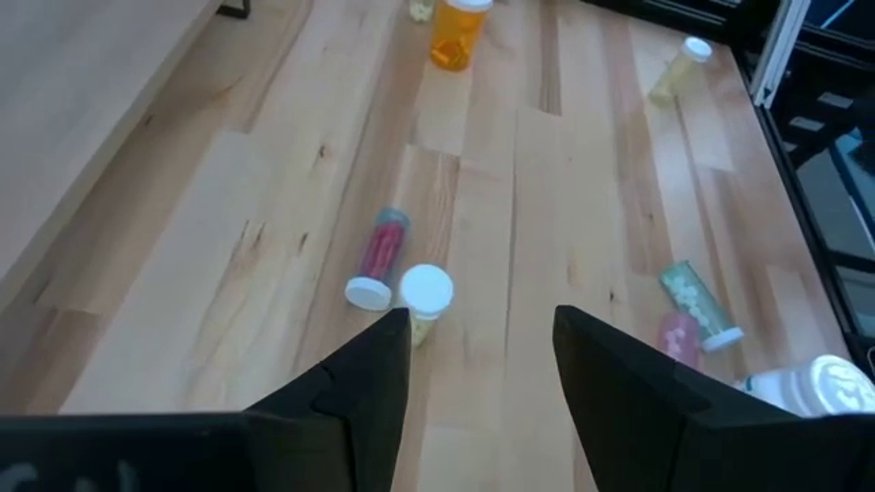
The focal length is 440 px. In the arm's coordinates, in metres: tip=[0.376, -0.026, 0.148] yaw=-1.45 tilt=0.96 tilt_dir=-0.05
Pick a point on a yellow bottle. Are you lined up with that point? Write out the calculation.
Yellow bottle: pixel (693, 53)
Where the gripper would land if it went straight down: (394, 444)
Error right in the image ≈ 0.244 m
Error up in the image ≈ 0.325 m
Image right, in the arm's axes = (cos(yaw), sin(yaw)) = (cos(-1.45), sin(-1.45)) = (0.121, -0.993)
Image up, in the arm's axes = (-sin(yaw), cos(yaw)) = (0.993, 0.121)
Move = error right · image right + error up · image up = 0.244 · (0.121, -0.993) + 0.325 · (0.993, 0.121) = (0.352, -0.203) m
Goal = tip + move = (0.376, -0.026) + (0.352, -0.203) = (0.728, -0.229) m
Length of the move = √(0.352² + (-0.203)²) = 0.406 m
Lined up (within 0.02 m)? 0.406 ≥ 0.02, so no
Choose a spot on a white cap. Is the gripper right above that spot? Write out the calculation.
White cap: pixel (369, 294)
Where the gripper would land if it went straight down: (394, 444)
Error right in the image ≈ -0.022 m
Error up in the image ≈ 0.076 m
Image right, in the arm's axes = (cos(yaw), sin(yaw)) = (cos(-1.45), sin(-1.45)) = (0.121, -0.993)
Image up, in the arm's axes = (-sin(yaw), cos(yaw)) = (0.993, 0.121)
Move = error right · image right + error up · image up = -0.022 · (0.121, -0.993) + 0.076 · (0.993, 0.121) = (0.073, 0.031) m
Goal = tip + move = (0.376, -0.026) + (0.073, 0.031) = (0.449, 0.005) m
Length of the move = √(0.073² + 0.031²) = 0.079 m
Lined up (within 0.02 m)? 0.079 ≥ 0.02, so no
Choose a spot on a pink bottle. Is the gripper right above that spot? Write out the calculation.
Pink bottle: pixel (678, 327)
Where the gripper would land if it went straight down: (394, 444)
Error right in the image ≈ 0.188 m
Error up in the image ≈ 0.078 m
Image right, in the arm's axes = (cos(yaw), sin(yaw)) = (cos(-1.45), sin(-1.45)) = (0.121, -0.993)
Image up, in the arm's axes = (-sin(yaw), cos(yaw)) = (0.993, 0.121)
Move = error right · image right + error up · image up = 0.188 · (0.121, -0.993) + 0.078 · (0.993, 0.121) = (0.100, -0.177) m
Goal = tip + move = (0.376, -0.026) + (0.100, -0.177) = (0.476, -0.203) m
Length of the move = √(0.100² + (-0.177)²) = 0.203 m
Lined up (within 0.02 m)? 0.203 ≥ 0.02, so no
